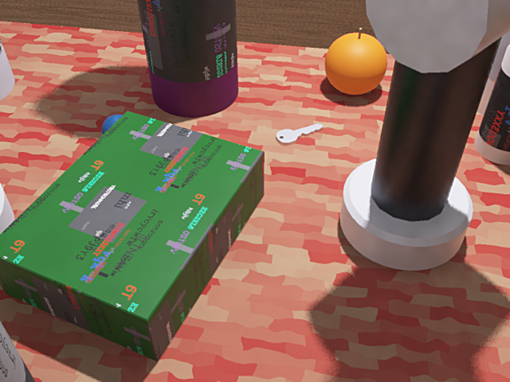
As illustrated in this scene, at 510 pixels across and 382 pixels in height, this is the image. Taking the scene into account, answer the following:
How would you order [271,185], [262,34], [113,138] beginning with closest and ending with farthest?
[113,138] < [271,185] < [262,34]

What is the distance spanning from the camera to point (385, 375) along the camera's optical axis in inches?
14.08

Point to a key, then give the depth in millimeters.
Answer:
(293,135), 523 millimeters

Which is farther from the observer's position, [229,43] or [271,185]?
[229,43]

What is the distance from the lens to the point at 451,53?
290mm

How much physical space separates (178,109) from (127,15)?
201.9 cm

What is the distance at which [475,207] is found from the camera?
0.461 meters

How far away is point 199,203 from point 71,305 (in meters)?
0.108

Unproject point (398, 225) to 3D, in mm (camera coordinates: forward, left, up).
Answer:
(401, -101, -25)

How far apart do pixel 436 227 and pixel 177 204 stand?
183 mm

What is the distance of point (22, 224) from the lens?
384 mm

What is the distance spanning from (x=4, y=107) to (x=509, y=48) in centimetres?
46.7

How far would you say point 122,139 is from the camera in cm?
44.8

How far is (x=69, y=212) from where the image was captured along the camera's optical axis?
0.392 meters

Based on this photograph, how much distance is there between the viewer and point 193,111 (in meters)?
0.543

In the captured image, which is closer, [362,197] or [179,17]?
[362,197]

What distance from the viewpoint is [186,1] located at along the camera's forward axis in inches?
18.31

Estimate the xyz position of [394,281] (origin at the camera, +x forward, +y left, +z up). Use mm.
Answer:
(409, -101, -66)
